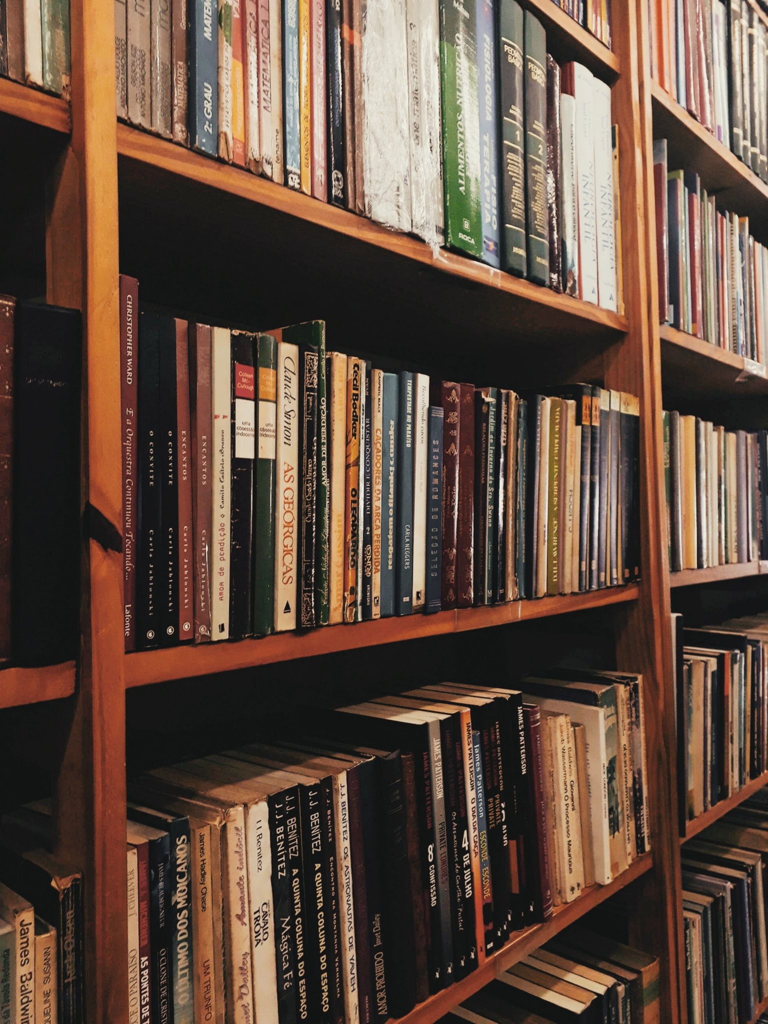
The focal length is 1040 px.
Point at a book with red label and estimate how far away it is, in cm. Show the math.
Location: (242, 482)
Edge pixels: (239, 639), (245, 335)
Apparent size = sqrt((245 - 239)**2 + (639 - 335)**2) = 304 px
True size ~ 21.2 cm
Depth = focal length * true size / apparent size = 1040 * 21.2 / 304 = 72.5 cm
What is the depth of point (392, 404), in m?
0.836
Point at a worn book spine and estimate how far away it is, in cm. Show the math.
Location: (183, 488)
Edge pixels: (180, 320), (186, 639)
Apparent size = sqrt((186 - 180)**2 + (639 - 320)**2) = 319 px
True size ~ 21.3 cm
Depth = focal length * true size / apparent size = 1040 * 21.3 / 319 = 69.4 cm
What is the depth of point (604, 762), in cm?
103.8
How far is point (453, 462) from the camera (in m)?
0.898
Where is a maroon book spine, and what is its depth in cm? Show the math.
Location: (129, 452)
Edge pixels: (123, 273), (129, 648)
Apparent size = sqrt((129 - 123)**2 + (648 - 273)**2) = 375 px
True size ~ 23.9 cm
Depth = focal length * true size / apparent size = 1040 * 23.9 / 375 = 66.3 cm
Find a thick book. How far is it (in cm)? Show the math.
Location: (45, 485)
Edge pixels: (45, 664), (48, 307)
Apparent size = sqrt((48 - 45)**2 + (664 - 307)**2) = 357 px
True size ~ 21.2 cm
Depth = focal length * true size / apparent size = 1040 * 21.2 / 357 = 61.8 cm
